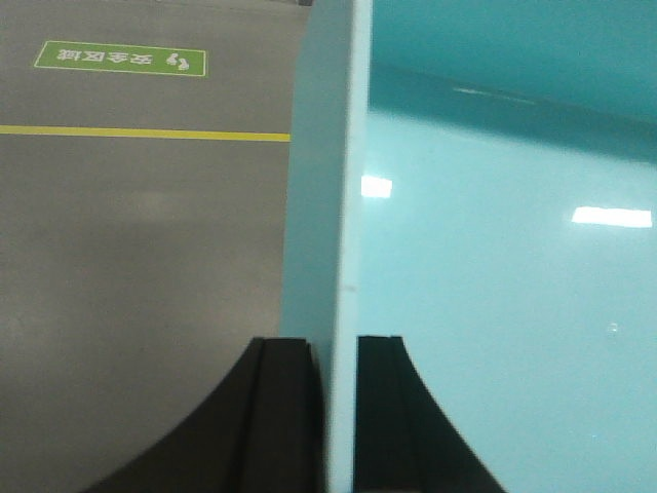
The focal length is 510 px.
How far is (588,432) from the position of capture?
214mm

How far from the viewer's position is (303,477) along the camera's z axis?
0.074 meters

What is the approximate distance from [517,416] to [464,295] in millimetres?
52

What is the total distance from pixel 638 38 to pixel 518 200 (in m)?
0.092

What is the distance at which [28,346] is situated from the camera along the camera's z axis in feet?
4.305

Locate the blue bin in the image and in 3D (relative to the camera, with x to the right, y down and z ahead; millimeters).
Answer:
[503,267], at (80, 19, 218)

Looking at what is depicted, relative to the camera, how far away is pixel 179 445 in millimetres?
78

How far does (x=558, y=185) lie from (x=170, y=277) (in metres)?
1.332

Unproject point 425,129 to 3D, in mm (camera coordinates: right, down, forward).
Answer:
(50, -43, 231)

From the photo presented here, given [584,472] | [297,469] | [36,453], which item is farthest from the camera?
[36,453]

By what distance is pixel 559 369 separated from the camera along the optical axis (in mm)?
215

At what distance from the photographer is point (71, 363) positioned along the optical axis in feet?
4.262

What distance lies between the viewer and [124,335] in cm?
135.1

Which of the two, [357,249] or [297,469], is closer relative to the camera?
[297,469]

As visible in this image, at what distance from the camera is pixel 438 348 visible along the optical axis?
0.203 m

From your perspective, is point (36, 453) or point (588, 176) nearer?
point (588, 176)

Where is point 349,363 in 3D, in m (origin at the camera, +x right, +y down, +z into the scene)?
(0.006, 0.024, 0.090)

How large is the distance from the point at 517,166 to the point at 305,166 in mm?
111
